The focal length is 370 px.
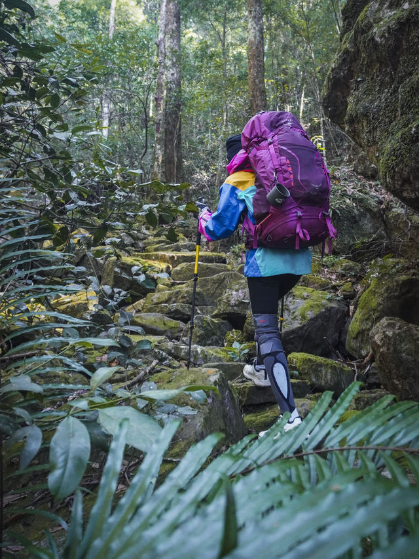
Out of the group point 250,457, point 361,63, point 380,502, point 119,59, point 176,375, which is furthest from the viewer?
point 119,59

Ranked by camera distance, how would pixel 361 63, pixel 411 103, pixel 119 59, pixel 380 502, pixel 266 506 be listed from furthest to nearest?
pixel 119 59
pixel 361 63
pixel 411 103
pixel 266 506
pixel 380 502

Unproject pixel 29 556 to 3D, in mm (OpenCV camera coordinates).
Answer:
(-536, 821, 1100)

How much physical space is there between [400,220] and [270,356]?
16.4 ft

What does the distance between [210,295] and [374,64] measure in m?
3.89

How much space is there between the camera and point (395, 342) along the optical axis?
3391 mm

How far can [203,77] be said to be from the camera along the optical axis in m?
12.9

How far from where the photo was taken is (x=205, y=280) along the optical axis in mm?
6434

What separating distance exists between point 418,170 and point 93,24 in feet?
67.7

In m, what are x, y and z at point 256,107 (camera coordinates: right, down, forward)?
(0.98, -3.60, 7.73)

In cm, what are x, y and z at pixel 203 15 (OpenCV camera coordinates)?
(-24, -1145, 1606)

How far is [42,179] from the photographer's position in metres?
2.16

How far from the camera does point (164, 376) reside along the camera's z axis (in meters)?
2.43

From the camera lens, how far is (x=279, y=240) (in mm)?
2650

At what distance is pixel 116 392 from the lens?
1.10 meters

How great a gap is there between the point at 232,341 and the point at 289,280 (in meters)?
2.06

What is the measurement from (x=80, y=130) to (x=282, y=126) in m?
1.50

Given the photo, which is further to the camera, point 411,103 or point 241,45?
point 241,45

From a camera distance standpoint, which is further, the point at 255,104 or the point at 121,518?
the point at 255,104

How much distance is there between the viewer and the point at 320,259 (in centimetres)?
681

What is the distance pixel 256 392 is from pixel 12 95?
2.85 metres

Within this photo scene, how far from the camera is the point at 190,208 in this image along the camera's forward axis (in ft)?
6.81

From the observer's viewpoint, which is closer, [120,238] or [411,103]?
[120,238]
